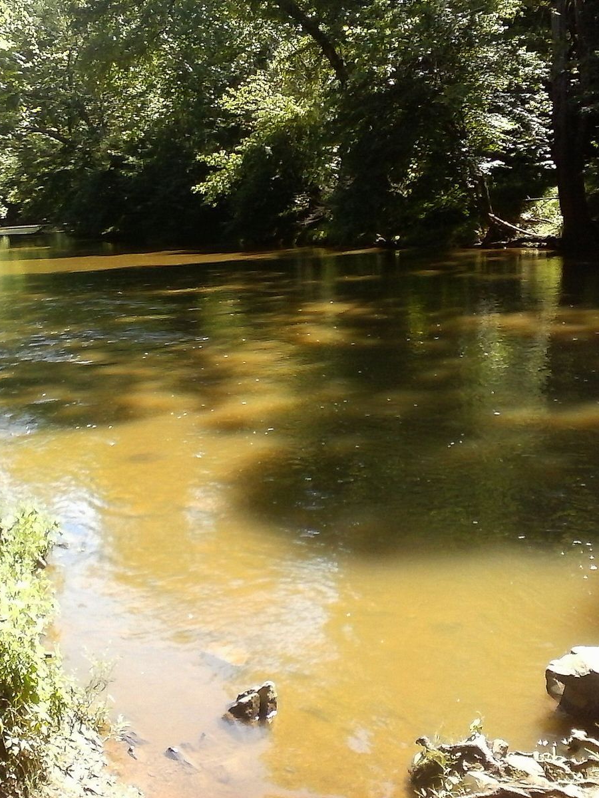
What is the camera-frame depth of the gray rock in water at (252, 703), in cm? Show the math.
Opposite edges: (228, 708), (277, 708)
Physical size parallel to the image plane ≈ 22.8 cm
Size in pixels = 277 − 228 = 49 px
Focal length ≈ 870 px
Depth = focal length × physical size ÷ size in pixels = 870 × 22.8 ÷ 49 = 404.8 cm
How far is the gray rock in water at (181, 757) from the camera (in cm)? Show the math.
Opposite edges: (164, 751), (197, 767)
Physical size parallel to the image plane ≈ 15.7 cm
Size in pixels = √((197 − 164)² + (767 − 751)²) = 37 px
Depth = focal length × physical size ÷ size in pixels = 870 × 15.7 ÷ 37 = 369.2 cm
